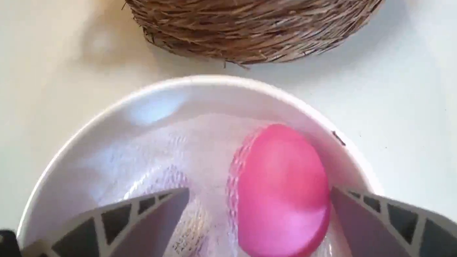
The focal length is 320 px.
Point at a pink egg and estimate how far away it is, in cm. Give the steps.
Location: (280, 184)
Edge pixels: (237, 195), (329, 193)
Size in pixels = √((329 - 237)² + (195 - 193)²) = 92 px
True size ≈ 3.3 cm
Distance = focal length × true size / size in pixels = 320 × 3.3 / 92 = 11.5 cm
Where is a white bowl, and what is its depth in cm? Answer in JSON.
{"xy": [70, 186], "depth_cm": 12.6}
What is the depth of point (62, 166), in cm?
12.3
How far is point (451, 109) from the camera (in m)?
0.182
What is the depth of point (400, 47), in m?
0.207
